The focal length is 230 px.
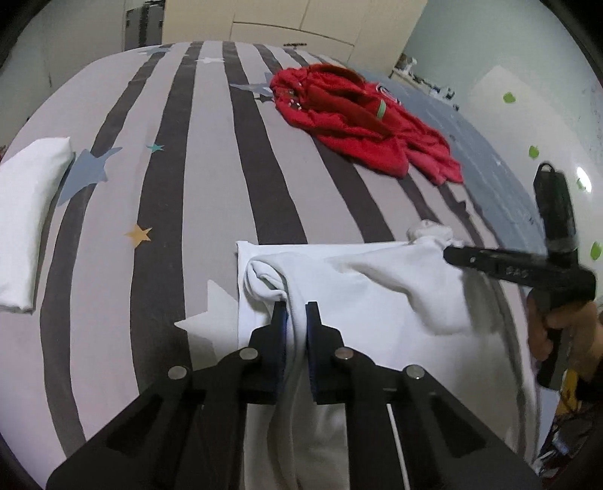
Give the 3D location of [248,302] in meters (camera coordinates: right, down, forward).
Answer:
(-0.032, 0.037, 0.153)

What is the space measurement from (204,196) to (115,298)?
0.375ft

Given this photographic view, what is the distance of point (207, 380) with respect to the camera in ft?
0.212

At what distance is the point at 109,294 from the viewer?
12.7cm

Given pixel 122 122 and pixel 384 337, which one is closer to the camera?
pixel 384 337

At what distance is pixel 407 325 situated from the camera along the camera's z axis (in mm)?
163

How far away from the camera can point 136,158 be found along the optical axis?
19.4cm

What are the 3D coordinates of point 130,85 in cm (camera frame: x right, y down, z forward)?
(-31.4, -30.8, 27.4)

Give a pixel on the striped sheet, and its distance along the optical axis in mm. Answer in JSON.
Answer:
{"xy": [211, 170], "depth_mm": 211}

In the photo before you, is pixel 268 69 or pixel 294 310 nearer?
pixel 294 310

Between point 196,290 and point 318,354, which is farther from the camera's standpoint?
point 196,290

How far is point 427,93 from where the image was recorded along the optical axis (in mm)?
1043

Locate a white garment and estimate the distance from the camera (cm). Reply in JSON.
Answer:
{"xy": [358, 287], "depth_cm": 16.6}

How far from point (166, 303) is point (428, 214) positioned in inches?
12.12

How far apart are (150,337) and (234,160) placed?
0.184 metres

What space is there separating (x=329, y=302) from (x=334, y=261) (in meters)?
0.035

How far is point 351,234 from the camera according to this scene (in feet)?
0.706

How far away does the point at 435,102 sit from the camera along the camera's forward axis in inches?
33.00

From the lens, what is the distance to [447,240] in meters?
0.211

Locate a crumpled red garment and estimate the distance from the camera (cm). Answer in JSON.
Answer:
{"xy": [351, 113], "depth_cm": 26.8}
